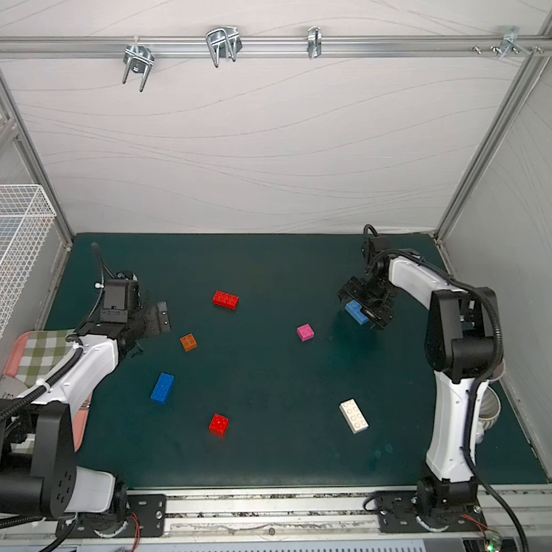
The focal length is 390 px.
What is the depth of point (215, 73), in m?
0.892
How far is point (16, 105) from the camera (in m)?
0.931
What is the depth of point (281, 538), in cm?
72.9
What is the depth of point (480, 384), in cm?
58.9
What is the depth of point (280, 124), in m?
0.997
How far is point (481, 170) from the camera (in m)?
1.065
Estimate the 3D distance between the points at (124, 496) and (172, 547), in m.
0.140
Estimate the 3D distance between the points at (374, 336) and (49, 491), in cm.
80.9
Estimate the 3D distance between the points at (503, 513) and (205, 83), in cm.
105.9
